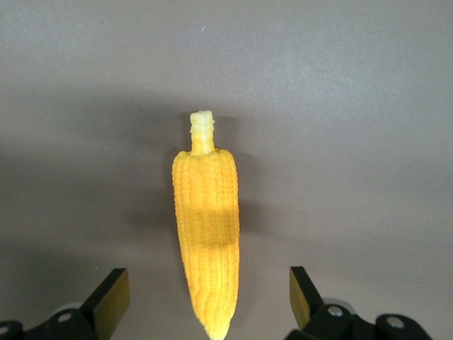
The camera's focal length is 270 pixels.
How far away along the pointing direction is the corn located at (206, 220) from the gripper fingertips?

3.5 centimeters in the pointing direction.

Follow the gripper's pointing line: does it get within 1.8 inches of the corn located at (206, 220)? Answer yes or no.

Yes

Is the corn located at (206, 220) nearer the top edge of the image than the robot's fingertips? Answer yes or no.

Yes.

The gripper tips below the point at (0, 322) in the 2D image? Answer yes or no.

No.

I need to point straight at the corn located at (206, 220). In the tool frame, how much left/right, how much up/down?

The gripper should go 0.5 centimeters to the left and 2.0 centimeters up.

